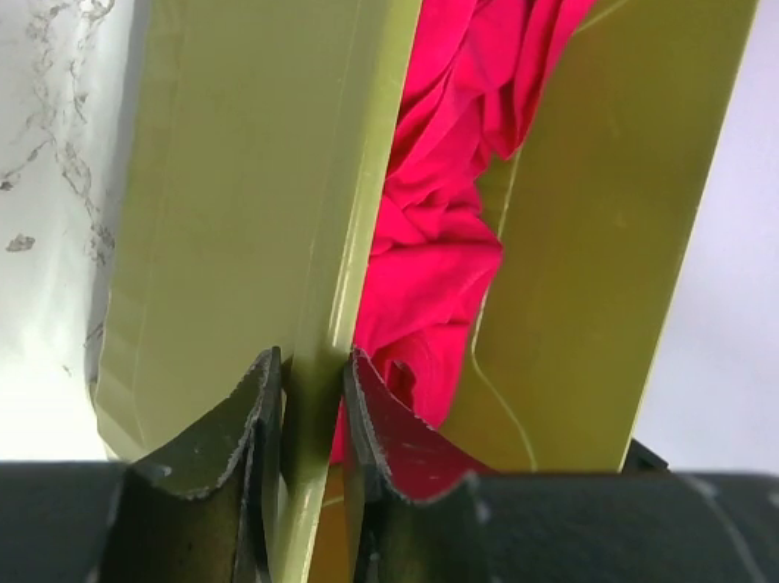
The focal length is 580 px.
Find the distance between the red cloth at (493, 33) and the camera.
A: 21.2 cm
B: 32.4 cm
B
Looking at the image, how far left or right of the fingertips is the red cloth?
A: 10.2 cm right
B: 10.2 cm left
A
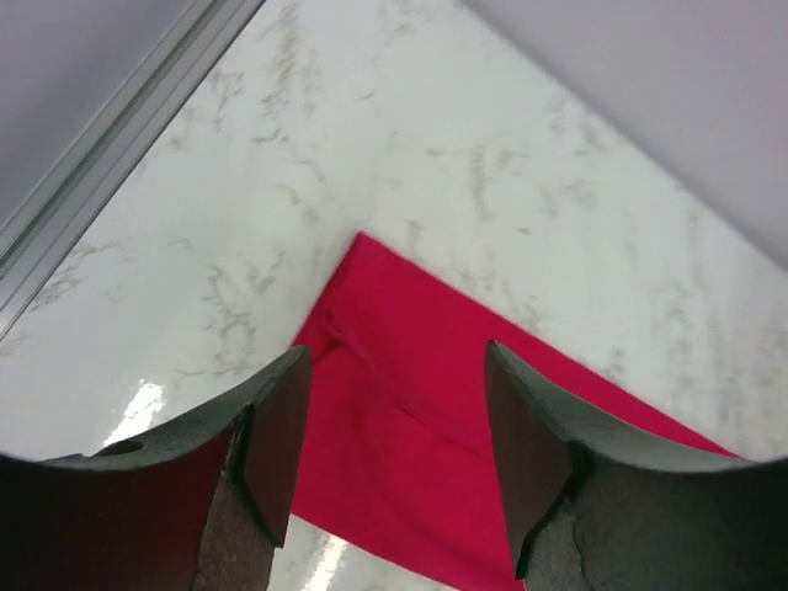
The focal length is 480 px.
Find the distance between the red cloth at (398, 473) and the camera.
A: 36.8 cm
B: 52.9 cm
A
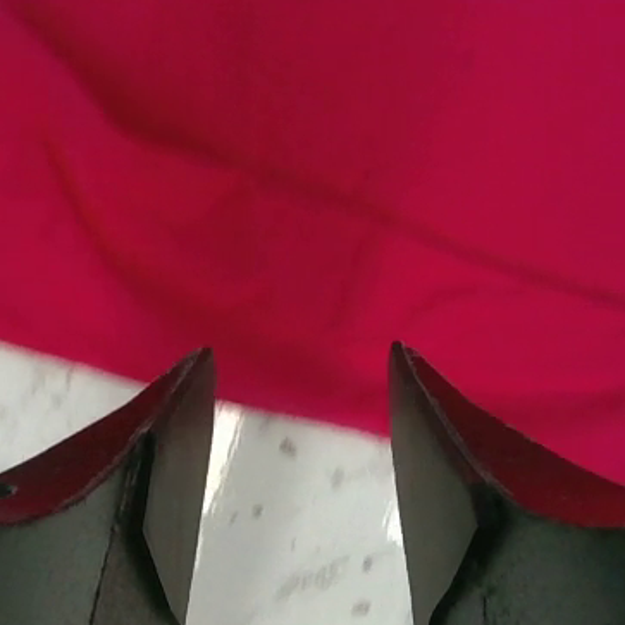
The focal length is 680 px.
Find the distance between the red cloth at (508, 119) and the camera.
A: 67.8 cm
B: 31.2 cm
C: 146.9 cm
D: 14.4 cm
B
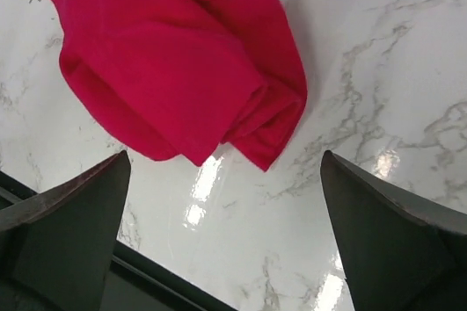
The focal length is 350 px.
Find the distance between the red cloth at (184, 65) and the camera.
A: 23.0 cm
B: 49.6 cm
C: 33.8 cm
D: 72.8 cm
A
